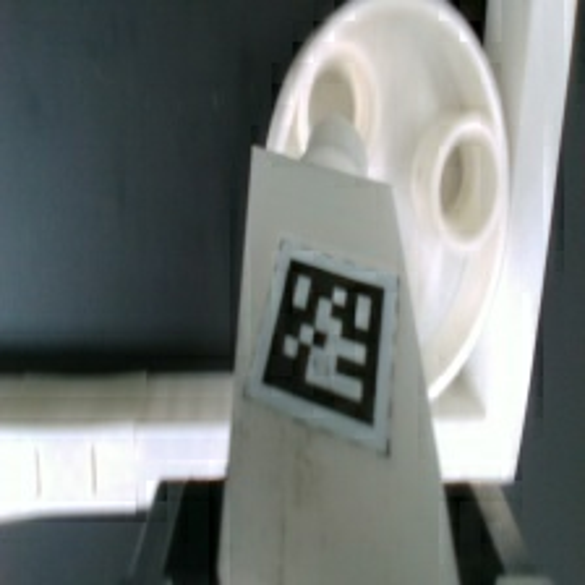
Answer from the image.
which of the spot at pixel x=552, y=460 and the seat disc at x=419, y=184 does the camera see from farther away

spot at pixel x=552, y=460

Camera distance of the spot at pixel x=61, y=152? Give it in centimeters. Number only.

16.9

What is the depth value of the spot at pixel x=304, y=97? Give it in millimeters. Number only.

162

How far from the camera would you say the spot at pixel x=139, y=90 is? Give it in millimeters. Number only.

170

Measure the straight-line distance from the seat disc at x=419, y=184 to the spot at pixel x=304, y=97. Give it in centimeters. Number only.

5.5

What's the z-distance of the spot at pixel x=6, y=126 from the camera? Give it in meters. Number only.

0.164

